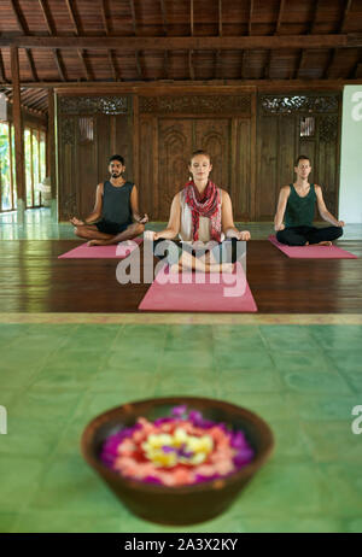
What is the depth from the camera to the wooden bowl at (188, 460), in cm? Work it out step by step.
Edge pixels: (80, 446), (273, 446)
Actual size across the line of sight ≈ 39.0 cm
Apparent size = 273 - 80 = 193 px
Focal length ≈ 580 px
Depth = focal length · actual size / apparent size = 580 · 39.0 / 193 = 117.2 cm
